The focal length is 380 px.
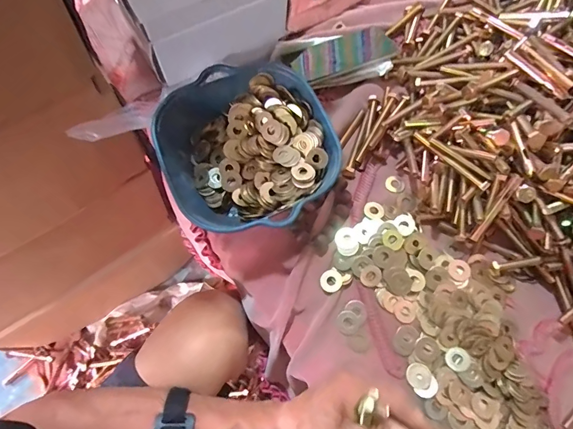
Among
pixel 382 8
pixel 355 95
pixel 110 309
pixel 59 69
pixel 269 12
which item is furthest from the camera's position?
pixel 110 309

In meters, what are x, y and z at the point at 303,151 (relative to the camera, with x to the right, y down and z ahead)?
(0.019, -0.071, 0.428)

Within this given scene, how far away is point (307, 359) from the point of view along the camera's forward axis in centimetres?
41.1

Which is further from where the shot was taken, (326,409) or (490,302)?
(490,302)

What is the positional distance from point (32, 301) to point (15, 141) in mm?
355

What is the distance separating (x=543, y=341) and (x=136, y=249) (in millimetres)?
645

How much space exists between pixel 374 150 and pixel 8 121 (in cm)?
39.2

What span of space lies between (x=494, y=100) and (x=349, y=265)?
0.266 m

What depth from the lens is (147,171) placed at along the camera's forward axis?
1.924 feet

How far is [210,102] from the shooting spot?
455 mm

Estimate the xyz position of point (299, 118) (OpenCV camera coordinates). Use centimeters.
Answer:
(1.5, -11.0, 43.6)

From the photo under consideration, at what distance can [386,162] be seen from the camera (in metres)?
0.497

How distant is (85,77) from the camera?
0.378 m

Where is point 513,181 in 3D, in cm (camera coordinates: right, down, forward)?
(24.3, -3.5, 40.8)

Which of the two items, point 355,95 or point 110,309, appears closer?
point 355,95

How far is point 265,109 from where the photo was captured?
0.441 metres

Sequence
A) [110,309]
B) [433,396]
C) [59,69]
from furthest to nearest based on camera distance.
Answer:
[110,309] > [433,396] > [59,69]

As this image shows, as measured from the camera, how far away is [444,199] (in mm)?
445

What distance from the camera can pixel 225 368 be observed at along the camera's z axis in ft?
1.357

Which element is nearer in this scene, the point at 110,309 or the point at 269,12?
the point at 269,12

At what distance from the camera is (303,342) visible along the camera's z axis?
0.413m

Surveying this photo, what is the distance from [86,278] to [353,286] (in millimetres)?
503

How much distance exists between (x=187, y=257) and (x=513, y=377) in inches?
25.90
